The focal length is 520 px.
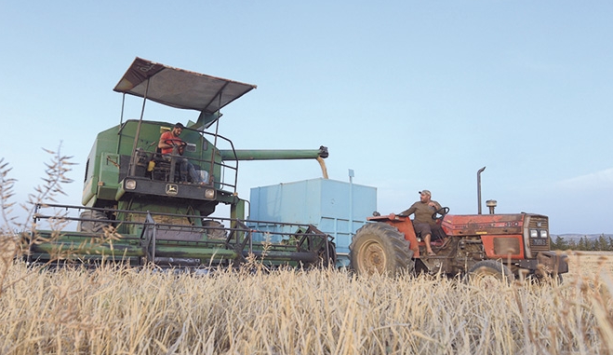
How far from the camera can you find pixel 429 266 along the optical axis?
7.26 metres

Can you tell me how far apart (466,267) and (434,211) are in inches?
35.8

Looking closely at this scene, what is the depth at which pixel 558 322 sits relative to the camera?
2.37 m

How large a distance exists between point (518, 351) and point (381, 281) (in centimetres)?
256

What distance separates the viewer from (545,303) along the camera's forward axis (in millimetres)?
3098

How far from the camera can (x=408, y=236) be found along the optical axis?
7.52 metres

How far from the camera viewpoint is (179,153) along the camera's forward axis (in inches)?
350

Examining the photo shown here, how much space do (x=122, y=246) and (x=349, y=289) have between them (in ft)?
13.0

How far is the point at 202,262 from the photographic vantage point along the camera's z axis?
6.66 metres

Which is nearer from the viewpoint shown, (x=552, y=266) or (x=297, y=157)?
(x=552, y=266)

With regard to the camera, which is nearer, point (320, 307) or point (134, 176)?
point (320, 307)

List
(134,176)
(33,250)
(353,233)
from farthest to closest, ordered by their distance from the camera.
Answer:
(353,233) > (134,176) > (33,250)

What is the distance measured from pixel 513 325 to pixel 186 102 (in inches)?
314

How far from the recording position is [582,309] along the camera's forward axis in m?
2.71

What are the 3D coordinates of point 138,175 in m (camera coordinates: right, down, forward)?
(-2.76, -0.03, 8.35)

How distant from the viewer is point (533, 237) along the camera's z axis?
6.93m

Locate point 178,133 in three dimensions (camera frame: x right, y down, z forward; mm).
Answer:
(-2185, -742, 8687)

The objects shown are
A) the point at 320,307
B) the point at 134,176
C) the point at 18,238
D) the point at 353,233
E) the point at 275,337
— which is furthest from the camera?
the point at 353,233

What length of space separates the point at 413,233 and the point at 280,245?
79.5 inches

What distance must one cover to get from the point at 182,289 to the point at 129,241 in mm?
3643

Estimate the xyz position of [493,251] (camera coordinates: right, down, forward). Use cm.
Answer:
(248, 98, 698)

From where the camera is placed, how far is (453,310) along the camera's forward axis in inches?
116
